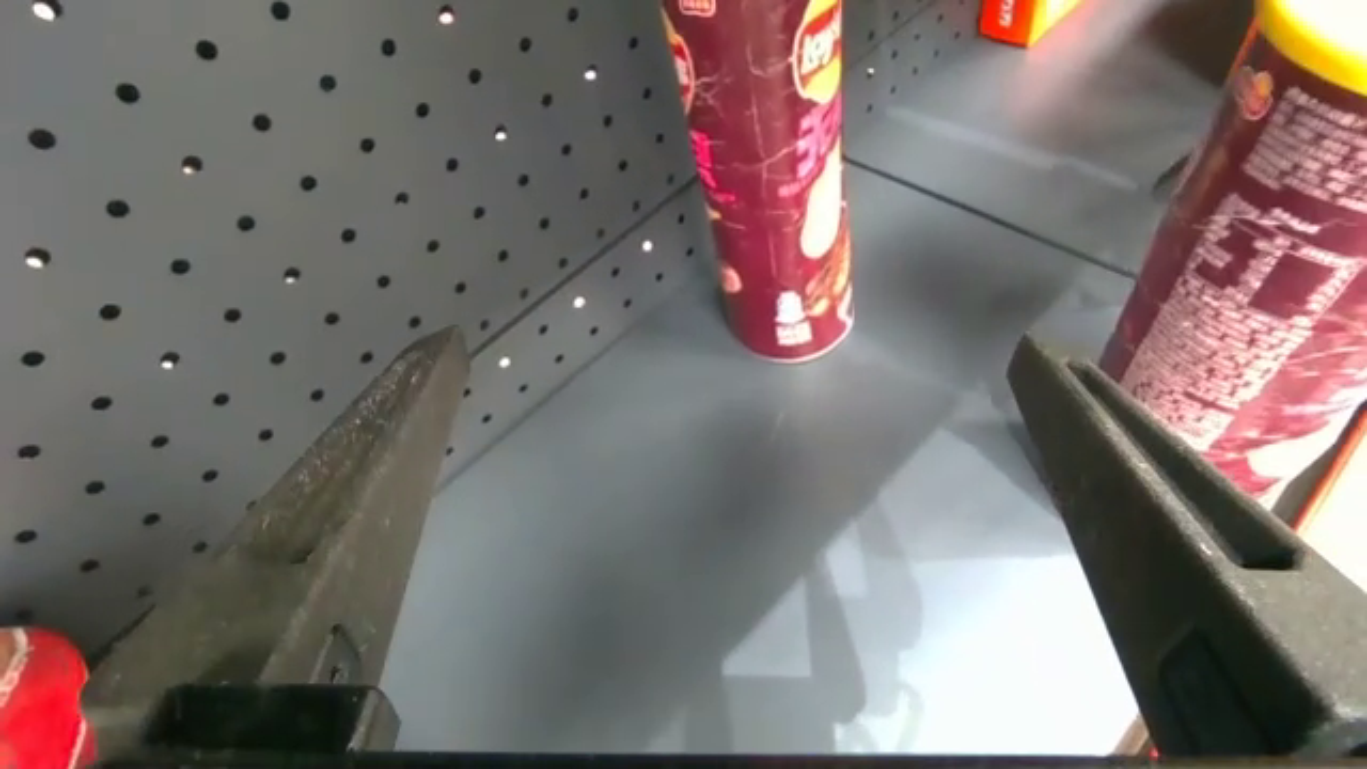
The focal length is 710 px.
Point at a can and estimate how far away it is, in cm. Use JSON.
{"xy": [752, 45], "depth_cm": 24.2}
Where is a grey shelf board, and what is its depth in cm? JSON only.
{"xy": [748, 565], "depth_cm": 29.6}
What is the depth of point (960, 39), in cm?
48.0
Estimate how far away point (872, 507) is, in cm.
30.2
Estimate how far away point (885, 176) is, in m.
0.432
